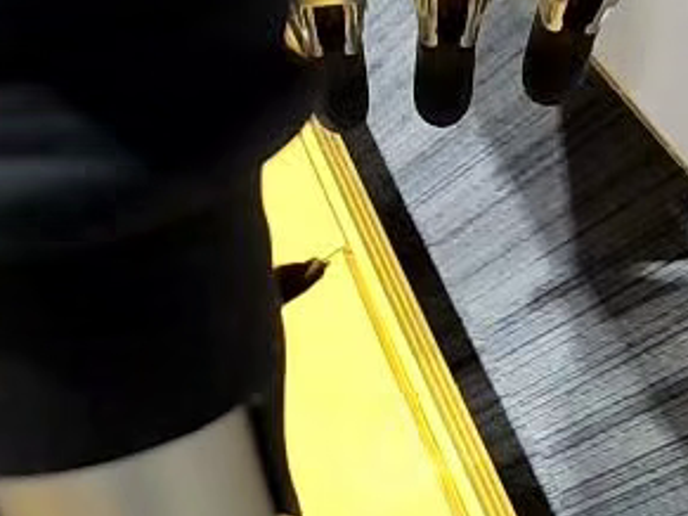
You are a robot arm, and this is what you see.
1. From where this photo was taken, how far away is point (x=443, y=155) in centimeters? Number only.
69.4
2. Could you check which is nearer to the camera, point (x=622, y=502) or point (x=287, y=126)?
point (x=287, y=126)
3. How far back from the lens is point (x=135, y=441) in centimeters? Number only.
6.6
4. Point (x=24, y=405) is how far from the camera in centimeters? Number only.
6.3
